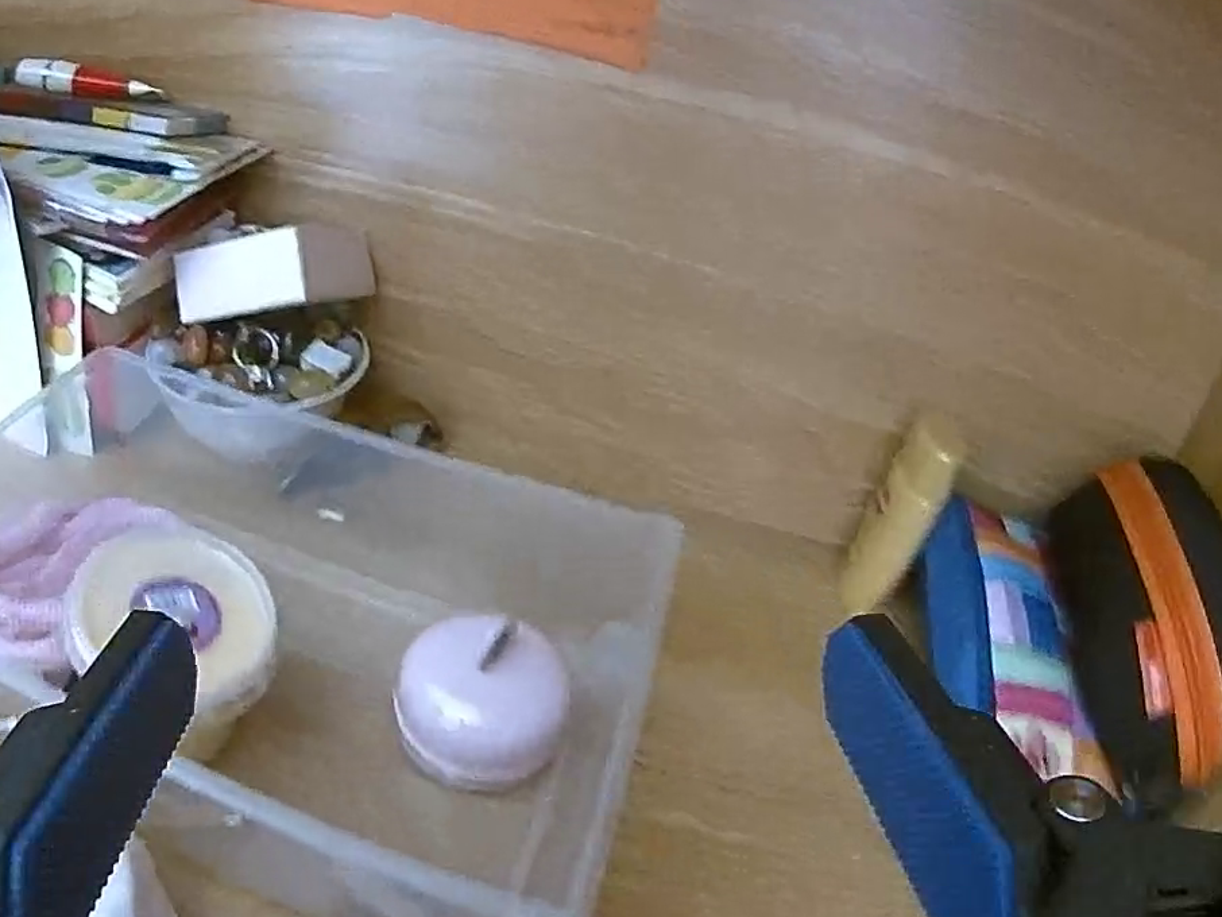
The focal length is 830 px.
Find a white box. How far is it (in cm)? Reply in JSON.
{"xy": [304, 262], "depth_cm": 35.3}
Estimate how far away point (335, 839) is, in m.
0.178
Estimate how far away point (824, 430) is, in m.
0.388
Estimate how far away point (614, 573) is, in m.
0.311
